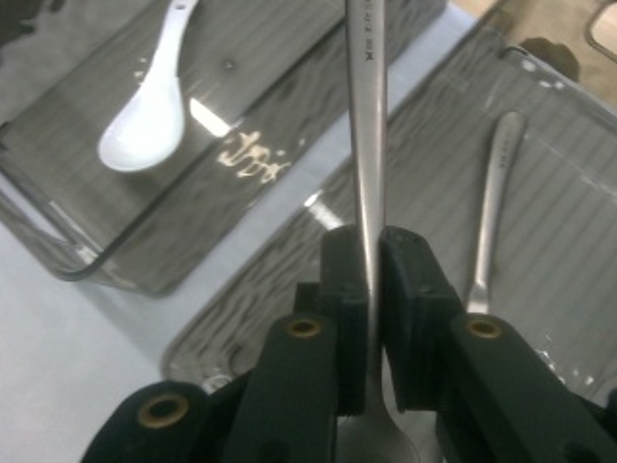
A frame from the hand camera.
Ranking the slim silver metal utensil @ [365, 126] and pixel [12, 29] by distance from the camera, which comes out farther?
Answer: Pixel [12, 29]
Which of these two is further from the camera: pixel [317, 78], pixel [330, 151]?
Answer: Pixel [330, 151]
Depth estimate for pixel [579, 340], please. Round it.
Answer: 21 centimetres
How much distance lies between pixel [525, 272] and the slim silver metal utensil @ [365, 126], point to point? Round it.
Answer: 17 centimetres
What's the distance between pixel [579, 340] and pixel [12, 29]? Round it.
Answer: 34 centimetres
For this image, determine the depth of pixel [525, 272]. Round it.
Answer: 22 centimetres
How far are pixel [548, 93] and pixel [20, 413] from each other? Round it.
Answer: 34 centimetres
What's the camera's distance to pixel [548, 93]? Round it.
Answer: 24 centimetres
